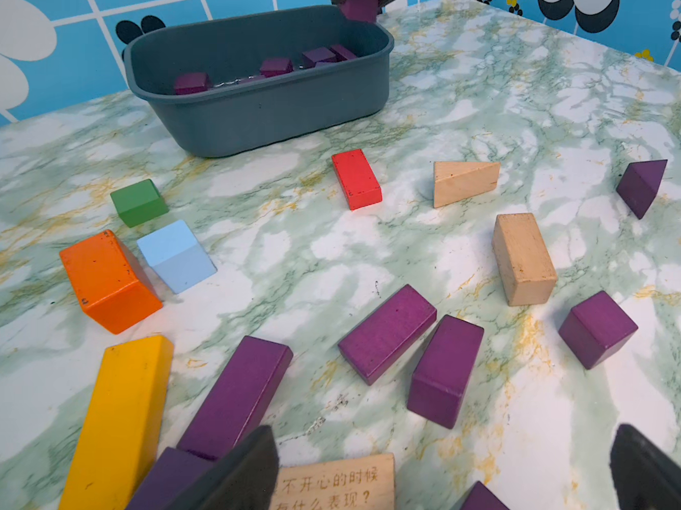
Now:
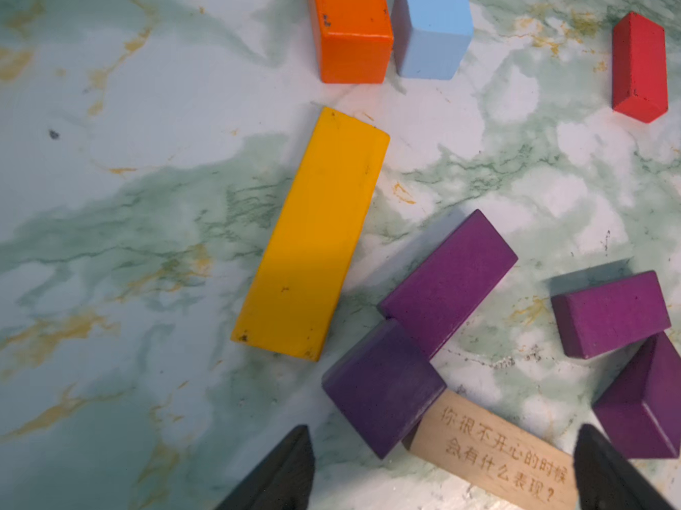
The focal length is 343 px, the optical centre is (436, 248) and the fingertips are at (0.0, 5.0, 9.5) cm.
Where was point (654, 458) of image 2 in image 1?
[482, 411]
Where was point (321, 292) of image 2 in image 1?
[119, 469]
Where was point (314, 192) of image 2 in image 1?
[105, 406]
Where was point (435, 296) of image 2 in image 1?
[220, 415]
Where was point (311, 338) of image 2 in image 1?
[116, 507]
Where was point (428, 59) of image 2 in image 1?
[183, 273]
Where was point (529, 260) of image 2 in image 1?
[315, 341]
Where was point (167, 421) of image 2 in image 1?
out of view
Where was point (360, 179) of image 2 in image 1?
[142, 375]
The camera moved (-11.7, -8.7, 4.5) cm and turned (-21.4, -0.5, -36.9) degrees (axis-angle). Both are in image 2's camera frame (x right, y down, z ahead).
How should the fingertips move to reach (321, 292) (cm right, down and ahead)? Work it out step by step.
Match in image 1: (119, 469)
Lens distortion: small
Without the rotation = (119, 469) rotated by (21.4, 0.5, 36.9) degrees = (113, 116)
Disparity in x = 113 - 321 = -208 px
Pixels from centre = 113 - 436 = -323 px
Depth = (focal length * move right - pixels from centre * move ahead) / disparity = (343 * (-11.7) - (-323) * 4.5) / (-208) = (-4013.1 - (-1453.5)) / (-208) = -2559.6 / (-208) = 12.3 cm
Right of the camera = (x - centre x) * depth / focal length = (321 - 436) * 12.3 / 343 = -4.1 cm
Down from the camera = (y - centre y) * depth / focal length = (292 - 248) * 12.3 / 343 = 1.6 cm
From the fingertips = (right, down, depth) - fingertips = (-4.1, 1.6, 12.3) - (0.0, 5.0, 9.5) = (-4.1, -3.4, 2.8) cm
Is that point where the fingertips would close? no
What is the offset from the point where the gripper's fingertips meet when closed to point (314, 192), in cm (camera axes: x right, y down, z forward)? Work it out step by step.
Match in image 1: (105, 406)
Lens distortion: small
Without the rotation = (105, 406) rotated by (21.4, 0.5, 36.9) degrees = (116, 52)
Disparity in x = 116 - 314 = -198 px
Pixels from centre = 116 - 436 = -320 px
Depth = (focal length * move right - pixels from centre * move ahead) / disparity = (343 * (-11.7) - (-320) * 4.5) / (-198) = (-4013.1 - (-1440)) / (-198) = -2573.1 / (-198) = 13.0 cm
Right of the camera = (x - centre x) * depth / focal length = (314 - 436) * 13.0 / 343 = -4.6 cm
Down from the camera = (y - centre y) * depth / focal length = (192 - 248) * 13.0 / 343 = -2.1 cm
From the fingertips = (right, down, depth) - fingertips = (-4.6, -2.1, 13.0) - (0.0, 5.0, 9.5) = (-4.6, -7.1, 3.5) cm
Is that point where the fingertips would close? no
